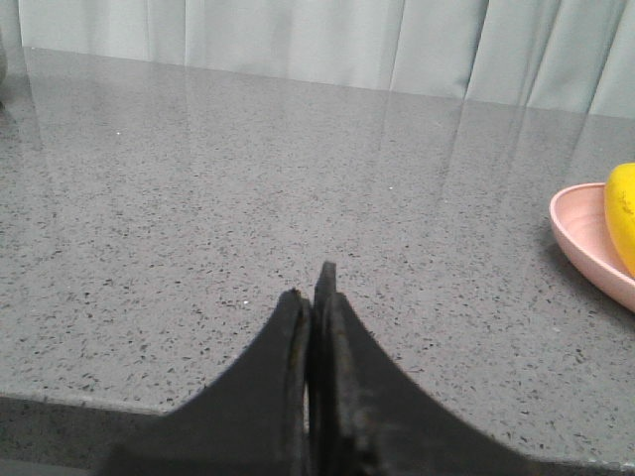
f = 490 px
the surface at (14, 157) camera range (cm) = 38.5
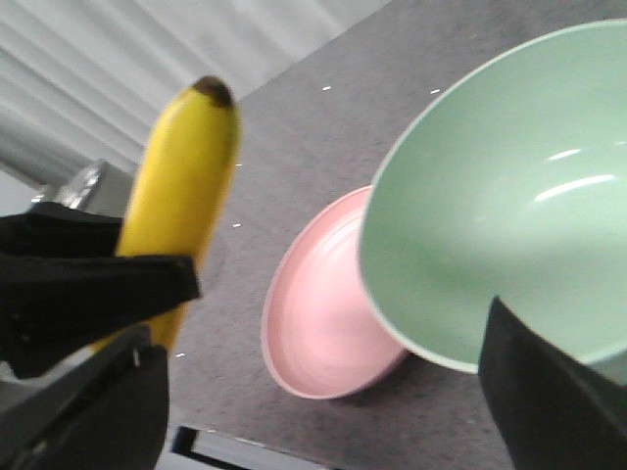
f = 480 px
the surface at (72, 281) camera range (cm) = 16.7
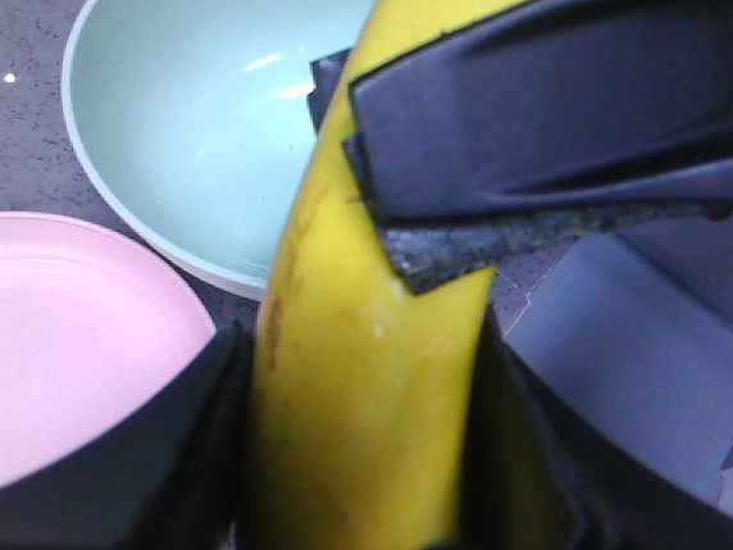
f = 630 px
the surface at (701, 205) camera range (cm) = 8.6
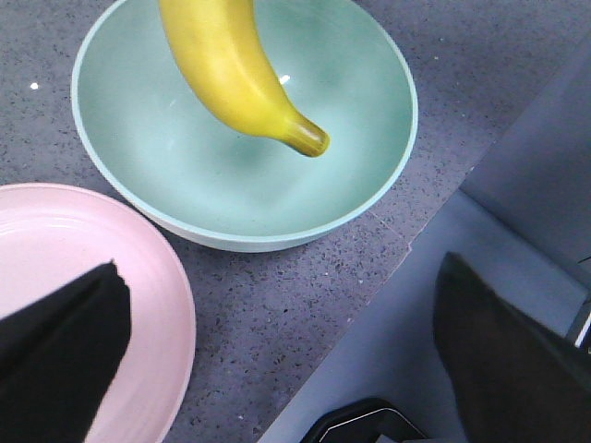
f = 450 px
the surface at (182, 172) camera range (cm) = 31.2
